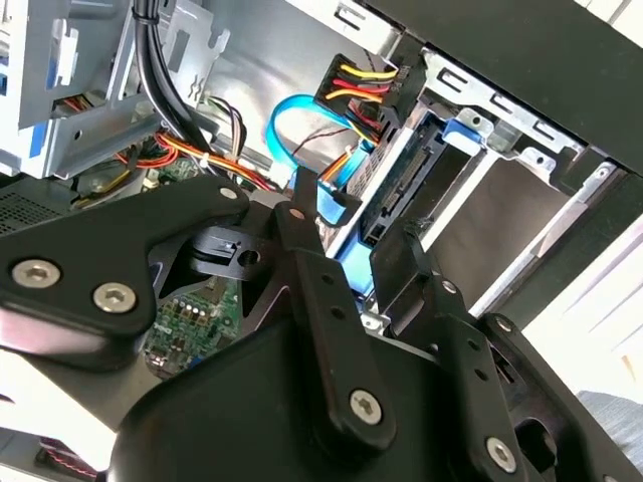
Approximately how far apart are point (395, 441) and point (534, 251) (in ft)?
0.511

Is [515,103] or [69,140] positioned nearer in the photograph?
[515,103]

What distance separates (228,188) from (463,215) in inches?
9.91

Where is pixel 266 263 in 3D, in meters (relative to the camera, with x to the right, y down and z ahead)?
(-0.015, 0.007, 0.110)

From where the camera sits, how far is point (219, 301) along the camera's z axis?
40.6 cm

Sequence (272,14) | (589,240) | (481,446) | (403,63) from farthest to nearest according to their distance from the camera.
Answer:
(272,14), (589,240), (403,63), (481,446)

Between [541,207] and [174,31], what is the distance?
0.246 meters

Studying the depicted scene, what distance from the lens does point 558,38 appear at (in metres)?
0.144

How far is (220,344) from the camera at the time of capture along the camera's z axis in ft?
1.417

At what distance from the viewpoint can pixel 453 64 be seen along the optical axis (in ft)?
0.503

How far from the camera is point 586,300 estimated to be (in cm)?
39.8

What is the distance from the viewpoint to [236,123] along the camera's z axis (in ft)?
0.930

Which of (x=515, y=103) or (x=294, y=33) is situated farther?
(x=294, y=33)

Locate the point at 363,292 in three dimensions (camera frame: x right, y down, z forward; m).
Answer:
(0.024, 0.030, 0.219)

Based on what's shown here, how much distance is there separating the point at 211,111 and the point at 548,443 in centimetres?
31.7

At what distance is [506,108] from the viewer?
0.525 ft

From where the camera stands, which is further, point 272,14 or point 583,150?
point 272,14

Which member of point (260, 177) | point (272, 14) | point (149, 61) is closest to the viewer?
point (149, 61)

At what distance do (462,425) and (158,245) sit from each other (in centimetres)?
6.8

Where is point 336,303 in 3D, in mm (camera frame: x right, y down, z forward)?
(3, 14, 83)

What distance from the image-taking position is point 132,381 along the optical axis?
66 millimetres

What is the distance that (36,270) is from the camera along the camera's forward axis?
0.207 ft

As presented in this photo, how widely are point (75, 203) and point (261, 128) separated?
0.178m
